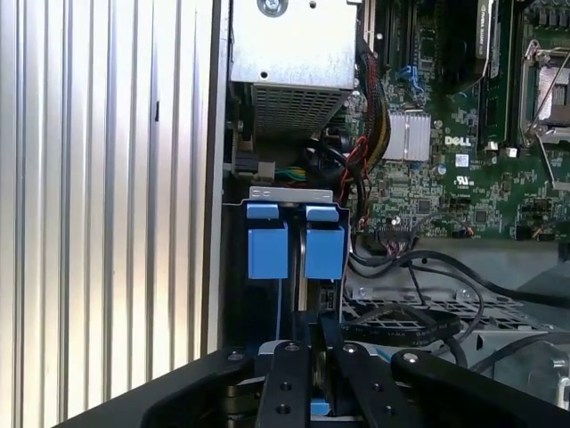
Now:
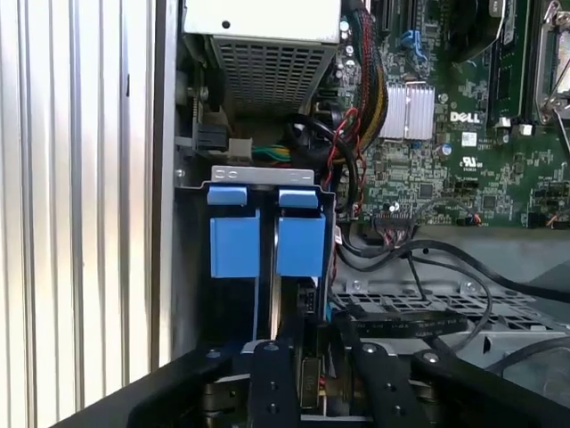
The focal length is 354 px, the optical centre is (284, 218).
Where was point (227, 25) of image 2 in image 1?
[265, 75]
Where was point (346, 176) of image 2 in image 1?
[352, 193]
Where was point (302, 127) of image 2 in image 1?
[314, 150]
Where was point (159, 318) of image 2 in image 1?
[208, 312]
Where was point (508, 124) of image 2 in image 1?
[495, 147]
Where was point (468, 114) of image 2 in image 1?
[461, 138]
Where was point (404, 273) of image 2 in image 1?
[405, 280]
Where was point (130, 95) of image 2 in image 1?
[160, 121]
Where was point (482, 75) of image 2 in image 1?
[472, 104]
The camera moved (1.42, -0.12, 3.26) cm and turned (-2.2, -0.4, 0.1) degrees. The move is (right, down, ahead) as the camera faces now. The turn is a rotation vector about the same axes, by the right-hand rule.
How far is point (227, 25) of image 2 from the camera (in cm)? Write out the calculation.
In image 1: (265, 75)
Lens distortion: small
Corrected for the turn = (265, 75) rotated by (2.2, 0.4, -0.1) degrees = (267, 59)
Parallax in x = 267 - 227 = 40 px
Pixels from centre = 267 - 284 = -17 px
Depth = (focal length * move right - pixels from centre * move ahead) / parallax = (354 * 1.42 - (-17) * 3.26) / 40 = (502.68 - (-55.42)) / 40 = 558.1 / 40 = 14.0 cm
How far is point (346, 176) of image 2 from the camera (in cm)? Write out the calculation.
In image 1: (352, 193)
Lens distortion: small
Corrected for the turn = (352, 193) rotated by (2.2, 0.4, -0.1) degrees = (355, 179)
Parallax in x = 355 - 346 = 9 px, too small to triangulate
Estimated depth: about 27.9 cm
